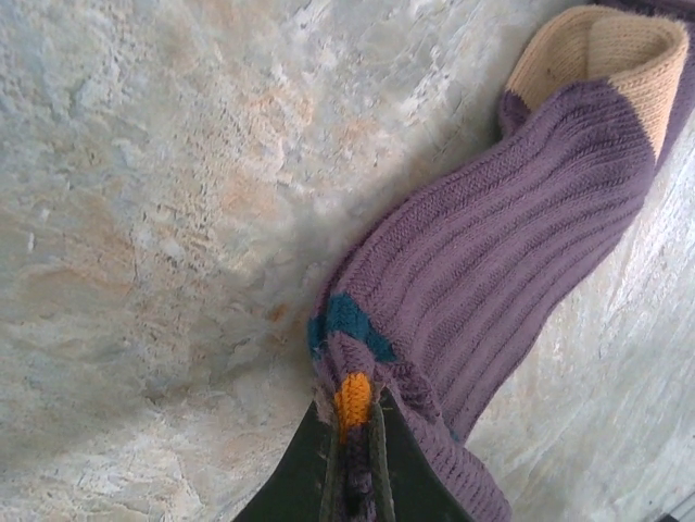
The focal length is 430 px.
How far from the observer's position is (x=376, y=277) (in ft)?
0.36

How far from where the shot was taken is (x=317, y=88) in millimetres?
95

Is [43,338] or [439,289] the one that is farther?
[439,289]

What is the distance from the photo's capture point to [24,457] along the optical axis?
0.08 meters

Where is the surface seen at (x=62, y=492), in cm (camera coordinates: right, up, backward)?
(-6.0, -4.8, -8.9)

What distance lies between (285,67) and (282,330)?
0.199ft

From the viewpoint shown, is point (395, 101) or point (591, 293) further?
point (591, 293)

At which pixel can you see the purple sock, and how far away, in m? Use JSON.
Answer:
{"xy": [510, 250], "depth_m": 0.138}

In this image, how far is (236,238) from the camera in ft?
0.31

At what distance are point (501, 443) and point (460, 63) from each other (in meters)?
0.16

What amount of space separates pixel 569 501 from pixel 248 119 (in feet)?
0.94

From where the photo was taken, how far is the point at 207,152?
86 millimetres

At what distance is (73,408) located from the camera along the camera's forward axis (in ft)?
0.28

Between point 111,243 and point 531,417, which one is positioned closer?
point 111,243

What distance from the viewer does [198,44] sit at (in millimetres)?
79

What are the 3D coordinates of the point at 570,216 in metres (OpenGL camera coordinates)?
(0.078, 0.016, -0.146)

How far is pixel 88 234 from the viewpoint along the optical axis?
0.08 meters

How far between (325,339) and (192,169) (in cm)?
4.8
